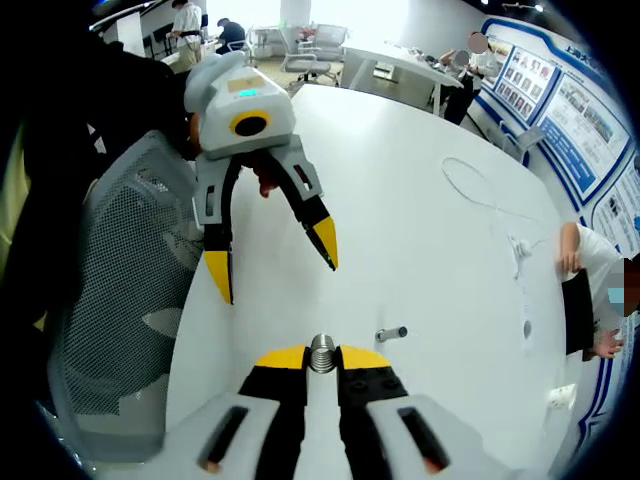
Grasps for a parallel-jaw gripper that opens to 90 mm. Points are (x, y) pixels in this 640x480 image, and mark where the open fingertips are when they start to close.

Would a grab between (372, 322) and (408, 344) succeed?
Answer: Yes

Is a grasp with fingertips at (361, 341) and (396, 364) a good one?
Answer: No

